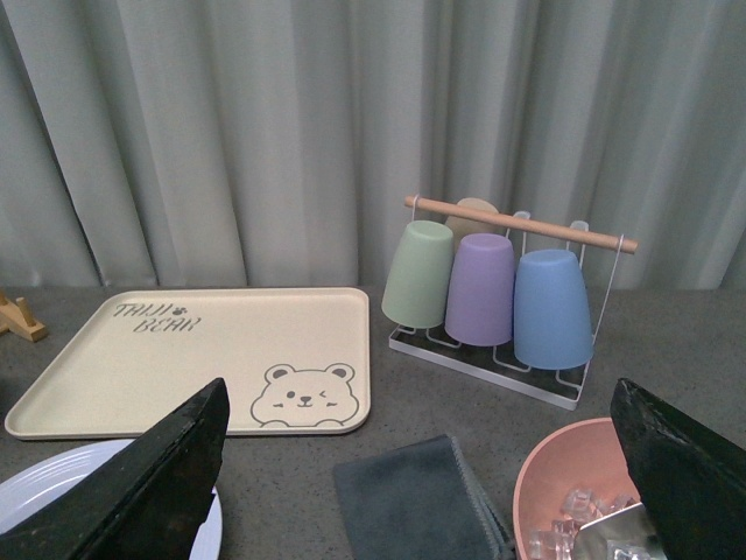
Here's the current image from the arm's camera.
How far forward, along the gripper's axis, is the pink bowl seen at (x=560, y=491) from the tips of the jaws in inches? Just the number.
6.2

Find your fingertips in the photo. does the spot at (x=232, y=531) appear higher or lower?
lower

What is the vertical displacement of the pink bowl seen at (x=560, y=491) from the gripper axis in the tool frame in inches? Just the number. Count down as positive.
+9.9

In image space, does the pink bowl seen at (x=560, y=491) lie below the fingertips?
yes

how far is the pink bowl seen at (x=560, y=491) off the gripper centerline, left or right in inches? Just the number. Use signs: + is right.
+5.4

